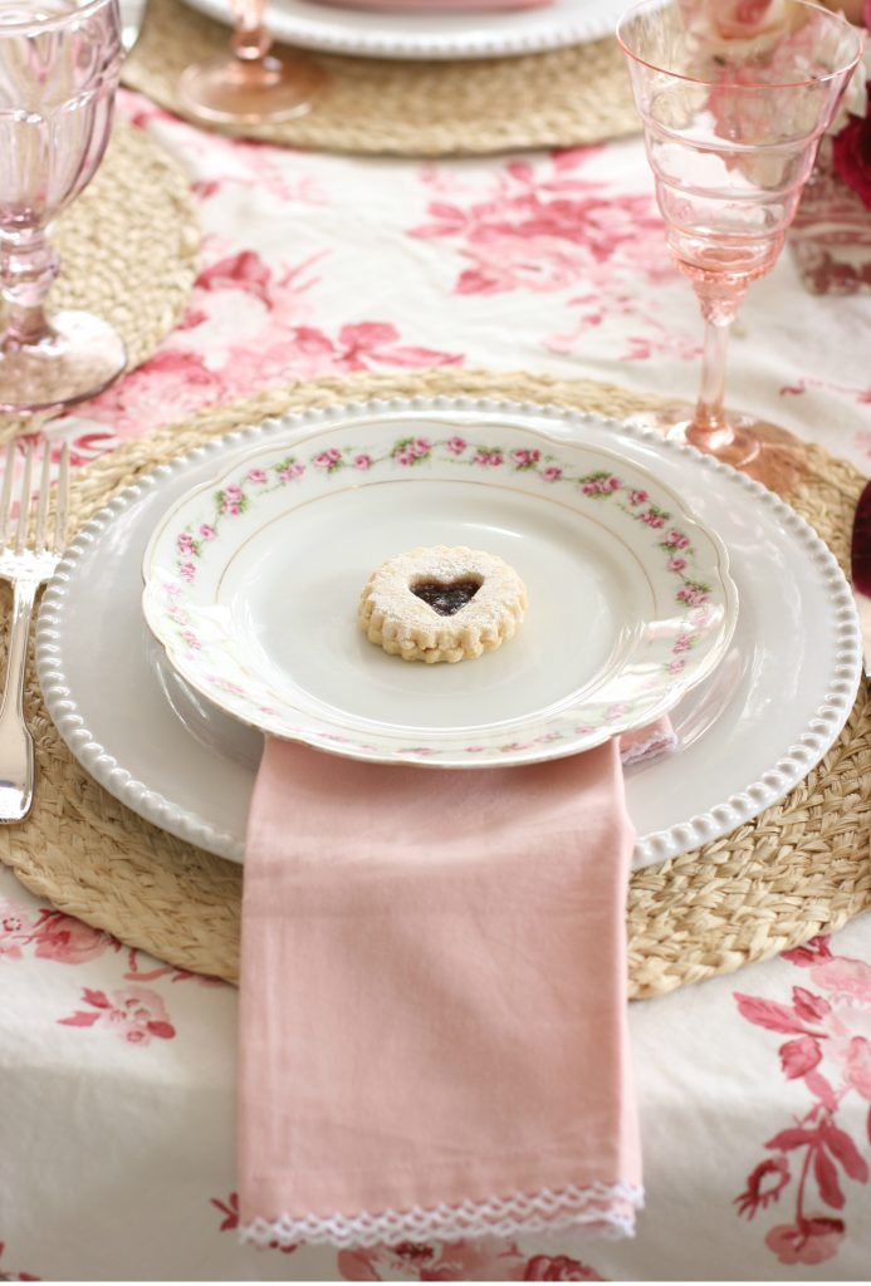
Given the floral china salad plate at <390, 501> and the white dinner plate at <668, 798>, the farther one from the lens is the floral china salad plate.
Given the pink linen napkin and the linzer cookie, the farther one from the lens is the linzer cookie.
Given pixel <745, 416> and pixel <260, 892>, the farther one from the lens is pixel <745, 416>.
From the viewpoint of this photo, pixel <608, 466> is 877 mm away.
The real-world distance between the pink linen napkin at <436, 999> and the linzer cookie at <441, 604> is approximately 174 mm.
